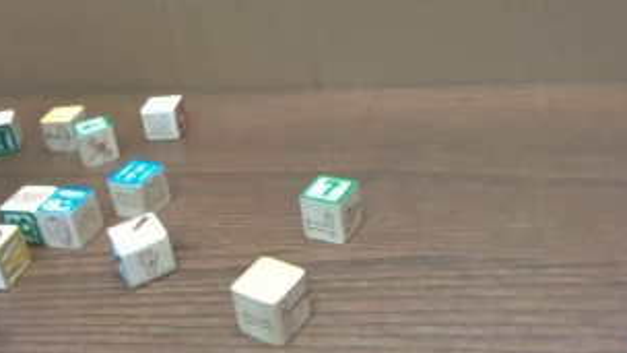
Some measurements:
> Which is horizontally closer to the image's left edge, the soccer-ball block at column 67, row 213 or the pale cube at column 269, row 292?
The soccer-ball block.
> Which way would a fan aimed from the pale cube at column 269, row 292 at the soccer-ball block at column 67, row 213 push the air, right or left as seen by the camera?
Left.
